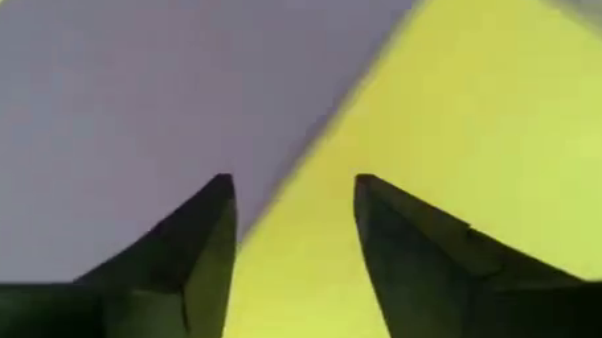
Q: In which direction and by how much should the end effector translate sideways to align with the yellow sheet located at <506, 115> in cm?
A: right 9.1
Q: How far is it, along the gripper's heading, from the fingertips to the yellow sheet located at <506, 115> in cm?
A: 7.4
